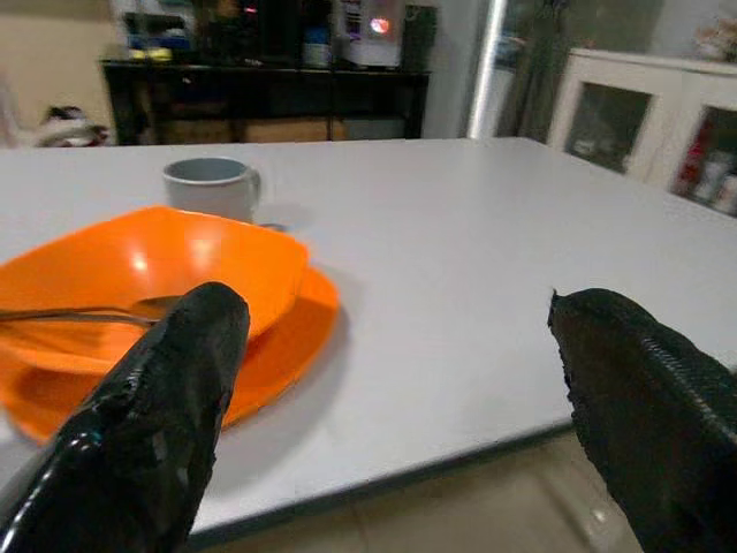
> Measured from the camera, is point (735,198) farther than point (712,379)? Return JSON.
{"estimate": true}
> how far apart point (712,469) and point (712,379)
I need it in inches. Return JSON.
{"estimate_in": 0.5}
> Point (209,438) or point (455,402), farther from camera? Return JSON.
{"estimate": "point (455,402)"}
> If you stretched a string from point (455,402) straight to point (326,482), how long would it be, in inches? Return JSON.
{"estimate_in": 3.9}
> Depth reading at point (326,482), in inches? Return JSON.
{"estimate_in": 9.4}
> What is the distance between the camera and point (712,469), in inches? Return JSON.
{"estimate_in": 2.3}
